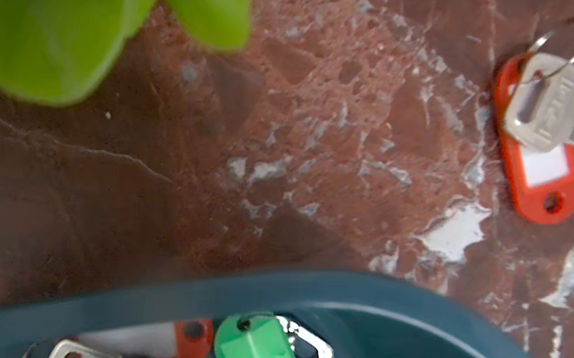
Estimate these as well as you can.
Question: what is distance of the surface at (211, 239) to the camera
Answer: 123 millimeters

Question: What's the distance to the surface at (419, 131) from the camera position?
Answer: 142 millimeters

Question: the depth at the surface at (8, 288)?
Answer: 104 millimeters

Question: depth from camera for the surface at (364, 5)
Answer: 138 millimeters

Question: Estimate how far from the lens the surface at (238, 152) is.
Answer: 126 millimeters

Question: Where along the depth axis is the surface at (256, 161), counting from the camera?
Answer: 127 millimeters

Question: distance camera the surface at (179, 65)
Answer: 122 millimeters

